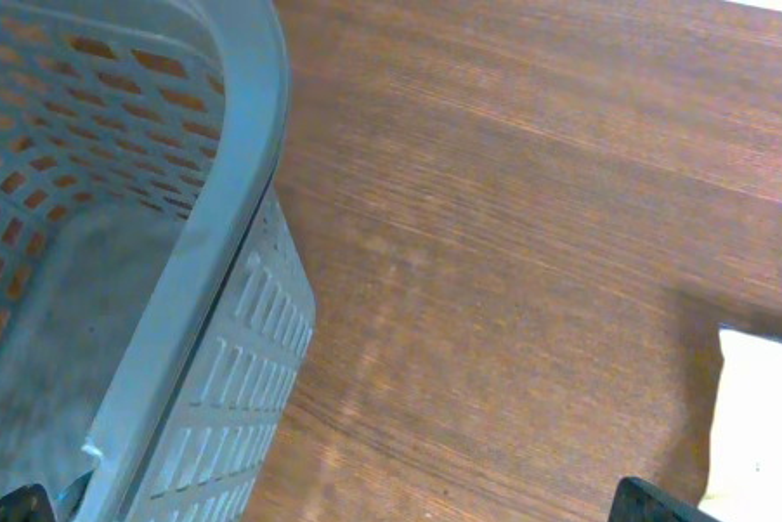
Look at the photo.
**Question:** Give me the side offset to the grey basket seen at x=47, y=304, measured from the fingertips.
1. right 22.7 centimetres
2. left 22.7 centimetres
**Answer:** 2

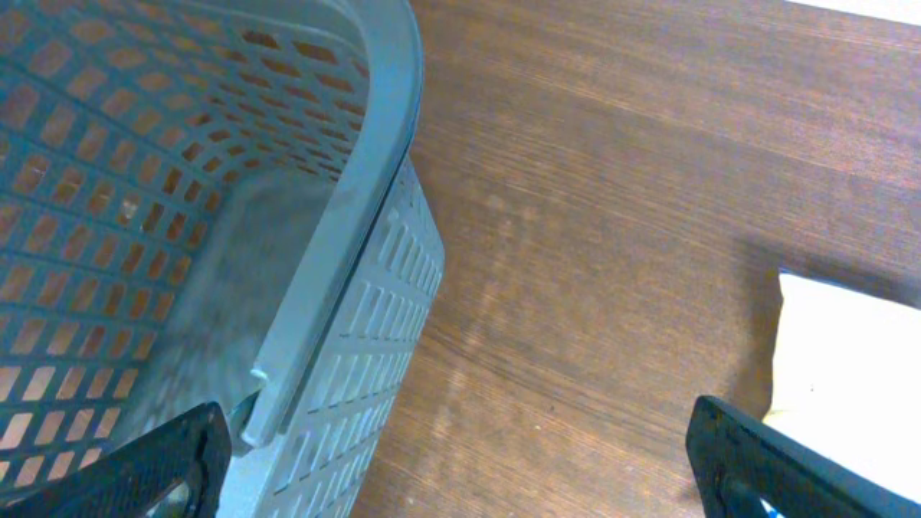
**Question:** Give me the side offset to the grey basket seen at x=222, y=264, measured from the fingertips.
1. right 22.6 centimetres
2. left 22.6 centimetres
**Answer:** 2

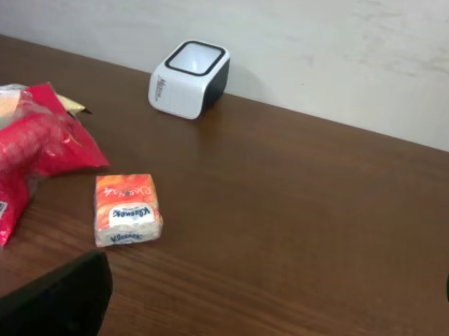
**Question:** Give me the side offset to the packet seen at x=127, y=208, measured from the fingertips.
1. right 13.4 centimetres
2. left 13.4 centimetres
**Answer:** 2

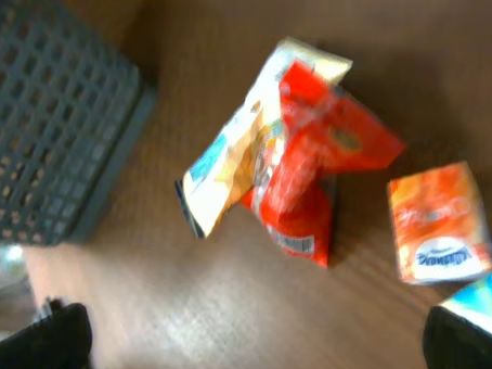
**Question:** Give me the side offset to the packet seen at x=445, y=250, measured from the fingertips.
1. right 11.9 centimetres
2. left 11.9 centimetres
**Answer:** 1

